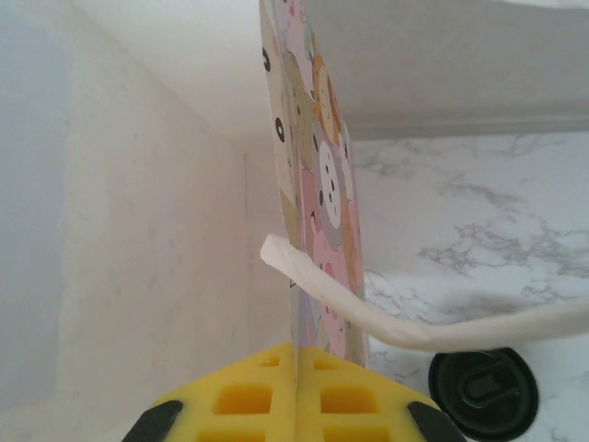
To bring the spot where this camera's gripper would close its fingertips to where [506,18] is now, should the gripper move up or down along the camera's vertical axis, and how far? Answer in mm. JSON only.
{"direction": "up", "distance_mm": 229}

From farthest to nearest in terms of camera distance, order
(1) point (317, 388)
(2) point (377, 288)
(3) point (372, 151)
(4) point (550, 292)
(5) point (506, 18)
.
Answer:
(3) point (372, 151) > (2) point (377, 288) > (4) point (550, 292) > (5) point (506, 18) > (1) point (317, 388)

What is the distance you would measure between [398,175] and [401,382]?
0.872 ft

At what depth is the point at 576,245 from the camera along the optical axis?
1.263 ft

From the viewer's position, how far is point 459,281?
0.421 meters

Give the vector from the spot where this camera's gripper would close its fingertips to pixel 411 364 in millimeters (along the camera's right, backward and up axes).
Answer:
(133, -318, -124)

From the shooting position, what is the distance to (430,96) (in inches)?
18.31

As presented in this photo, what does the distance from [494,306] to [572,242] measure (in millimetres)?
107

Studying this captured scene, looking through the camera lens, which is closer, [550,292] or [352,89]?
[550,292]

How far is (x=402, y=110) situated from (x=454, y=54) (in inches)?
4.69

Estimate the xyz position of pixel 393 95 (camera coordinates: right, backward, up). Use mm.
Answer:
(132, -481, 172)

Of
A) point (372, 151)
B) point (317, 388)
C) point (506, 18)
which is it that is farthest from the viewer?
point (372, 151)

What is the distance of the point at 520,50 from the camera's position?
36.7 centimetres

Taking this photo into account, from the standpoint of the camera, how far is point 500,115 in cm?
46.6

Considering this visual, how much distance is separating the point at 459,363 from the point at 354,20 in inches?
14.05

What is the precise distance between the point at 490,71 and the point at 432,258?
0.731 feet

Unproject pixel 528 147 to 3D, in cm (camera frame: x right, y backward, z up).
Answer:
(28.9, -44.3, 9.4)

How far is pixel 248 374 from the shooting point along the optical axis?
7.4 centimetres

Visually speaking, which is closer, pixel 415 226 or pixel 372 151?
pixel 415 226

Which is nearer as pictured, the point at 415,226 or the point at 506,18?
the point at 506,18

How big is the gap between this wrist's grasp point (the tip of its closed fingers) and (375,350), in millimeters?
371

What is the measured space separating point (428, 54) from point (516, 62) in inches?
3.58

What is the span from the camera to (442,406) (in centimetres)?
32.3

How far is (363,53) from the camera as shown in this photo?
0.422 meters

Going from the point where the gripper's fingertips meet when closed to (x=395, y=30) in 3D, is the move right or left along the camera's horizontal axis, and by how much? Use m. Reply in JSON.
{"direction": "right", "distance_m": 0.106}

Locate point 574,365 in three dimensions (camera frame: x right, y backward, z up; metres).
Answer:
(0.274, -0.350, -0.138)

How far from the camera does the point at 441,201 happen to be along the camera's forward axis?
46.5 centimetres
